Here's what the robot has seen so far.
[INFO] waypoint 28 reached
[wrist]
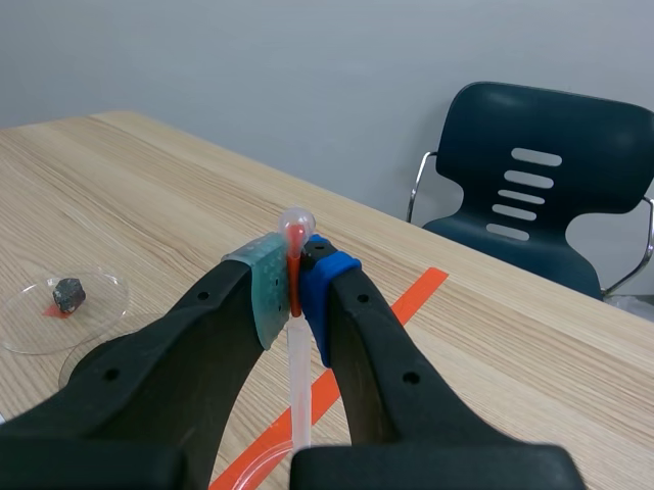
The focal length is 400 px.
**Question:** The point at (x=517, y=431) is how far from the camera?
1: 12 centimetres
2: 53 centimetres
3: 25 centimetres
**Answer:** 3

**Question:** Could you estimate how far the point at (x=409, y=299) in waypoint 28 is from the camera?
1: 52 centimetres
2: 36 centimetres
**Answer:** 2

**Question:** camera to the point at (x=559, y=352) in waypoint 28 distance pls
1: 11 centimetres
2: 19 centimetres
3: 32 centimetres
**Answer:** 3

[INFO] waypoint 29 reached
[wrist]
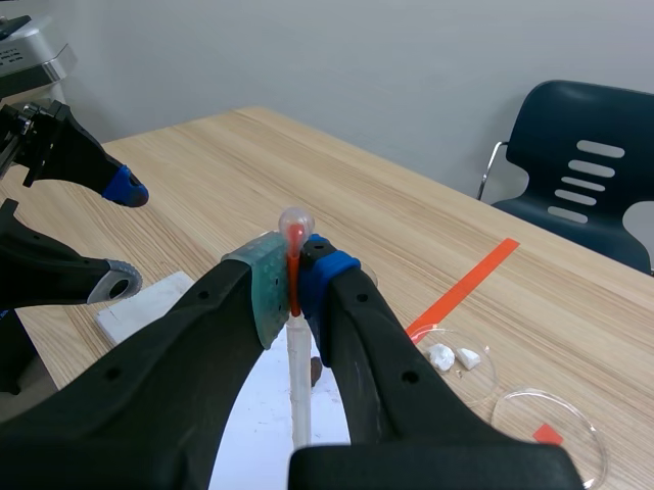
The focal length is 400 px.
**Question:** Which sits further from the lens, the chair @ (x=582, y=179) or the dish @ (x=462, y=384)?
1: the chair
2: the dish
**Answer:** 1

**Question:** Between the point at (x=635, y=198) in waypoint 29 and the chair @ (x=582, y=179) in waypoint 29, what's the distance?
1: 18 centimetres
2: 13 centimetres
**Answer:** 2

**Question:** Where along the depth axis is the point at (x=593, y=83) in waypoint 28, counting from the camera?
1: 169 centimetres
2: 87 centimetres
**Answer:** 2

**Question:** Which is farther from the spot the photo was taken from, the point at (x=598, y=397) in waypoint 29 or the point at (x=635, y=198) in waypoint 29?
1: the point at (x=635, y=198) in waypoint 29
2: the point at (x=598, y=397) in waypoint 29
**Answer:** 1

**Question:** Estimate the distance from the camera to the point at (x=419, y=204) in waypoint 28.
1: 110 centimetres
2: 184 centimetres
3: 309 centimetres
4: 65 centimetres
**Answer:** 1

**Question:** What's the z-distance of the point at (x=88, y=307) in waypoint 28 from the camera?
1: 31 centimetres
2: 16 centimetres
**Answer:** 1

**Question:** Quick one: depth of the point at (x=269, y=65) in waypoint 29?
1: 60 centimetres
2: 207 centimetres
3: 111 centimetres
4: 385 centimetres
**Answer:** 3

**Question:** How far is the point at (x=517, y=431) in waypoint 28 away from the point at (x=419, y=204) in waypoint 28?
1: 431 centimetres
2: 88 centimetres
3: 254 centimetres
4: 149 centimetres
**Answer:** 2

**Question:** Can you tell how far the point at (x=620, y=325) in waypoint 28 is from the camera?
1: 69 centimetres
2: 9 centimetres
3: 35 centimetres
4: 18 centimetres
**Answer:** 3

